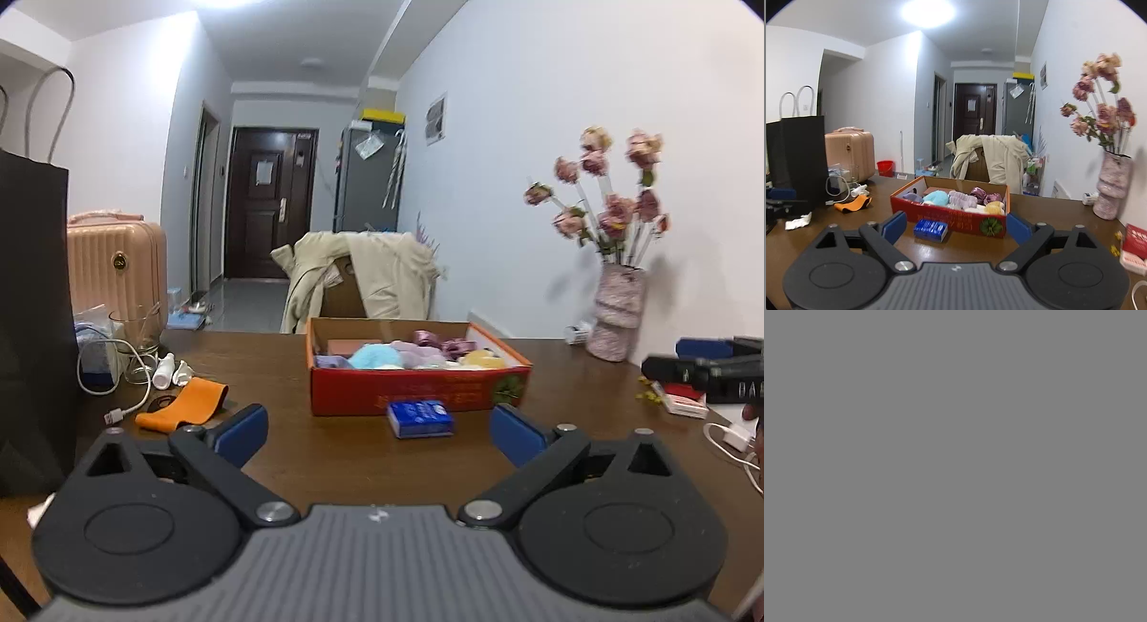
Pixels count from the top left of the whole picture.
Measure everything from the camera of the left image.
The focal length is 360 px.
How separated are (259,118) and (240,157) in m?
0.61

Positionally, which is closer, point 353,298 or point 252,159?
point 353,298

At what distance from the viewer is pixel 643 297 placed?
73.9 cm

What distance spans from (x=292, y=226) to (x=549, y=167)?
3.99 meters

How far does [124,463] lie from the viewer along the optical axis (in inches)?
2.74

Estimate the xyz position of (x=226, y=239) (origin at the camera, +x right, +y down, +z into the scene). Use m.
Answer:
(-2.093, -1.078, 4.434)

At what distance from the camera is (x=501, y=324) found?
1455 mm

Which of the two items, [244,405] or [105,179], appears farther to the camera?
[105,179]

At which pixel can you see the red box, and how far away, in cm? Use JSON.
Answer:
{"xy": [421, 391], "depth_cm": 47.1}

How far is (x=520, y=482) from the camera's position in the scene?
69 mm

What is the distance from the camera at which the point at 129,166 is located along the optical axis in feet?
6.79

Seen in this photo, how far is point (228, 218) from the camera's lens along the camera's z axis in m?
4.37

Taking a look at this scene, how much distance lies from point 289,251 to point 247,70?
141.63 inches

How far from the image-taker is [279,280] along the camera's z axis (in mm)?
4714

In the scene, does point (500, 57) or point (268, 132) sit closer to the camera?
point (500, 57)

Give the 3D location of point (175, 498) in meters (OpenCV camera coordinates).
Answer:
(-0.040, 0.035, 0.055)

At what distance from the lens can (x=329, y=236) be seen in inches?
49.31

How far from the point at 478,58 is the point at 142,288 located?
197.1cm
